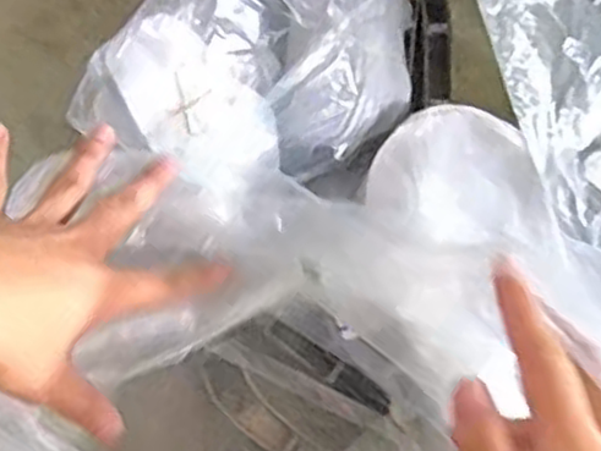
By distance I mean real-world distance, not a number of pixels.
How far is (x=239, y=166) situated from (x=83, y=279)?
21.5 cm

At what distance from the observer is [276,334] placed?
0.59 metres

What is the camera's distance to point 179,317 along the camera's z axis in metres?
0.48

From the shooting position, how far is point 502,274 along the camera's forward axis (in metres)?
0.36

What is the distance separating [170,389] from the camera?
57.2 cm

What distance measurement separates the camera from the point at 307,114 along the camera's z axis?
559mm

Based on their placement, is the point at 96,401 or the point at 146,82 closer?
the point at 96,401

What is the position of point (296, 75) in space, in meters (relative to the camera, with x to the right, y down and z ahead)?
(-0.003, -0.098, 0.554)

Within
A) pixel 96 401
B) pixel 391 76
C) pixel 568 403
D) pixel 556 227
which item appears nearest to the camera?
pixel 568 403

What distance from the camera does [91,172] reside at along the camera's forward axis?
1.537ft

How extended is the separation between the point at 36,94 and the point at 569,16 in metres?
0.41

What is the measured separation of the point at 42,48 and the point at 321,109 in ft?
0.88

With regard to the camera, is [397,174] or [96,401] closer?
[96,401]

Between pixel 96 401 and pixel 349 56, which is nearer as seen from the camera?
pixel 96 401

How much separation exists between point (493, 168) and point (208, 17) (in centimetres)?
21.1

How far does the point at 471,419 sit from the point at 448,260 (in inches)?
7.89

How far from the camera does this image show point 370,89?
1.889 ft

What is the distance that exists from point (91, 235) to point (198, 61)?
0.19 meters

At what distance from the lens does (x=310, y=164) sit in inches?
22.68

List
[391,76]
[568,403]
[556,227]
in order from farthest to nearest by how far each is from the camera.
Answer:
[391,76] → [556,227] → [568,403]

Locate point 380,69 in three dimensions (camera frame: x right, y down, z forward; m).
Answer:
(0.054, -0.107, 0.583)

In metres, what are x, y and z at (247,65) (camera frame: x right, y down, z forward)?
(-0.036, -0.109, 0.573)

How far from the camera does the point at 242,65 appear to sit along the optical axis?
1.877ft
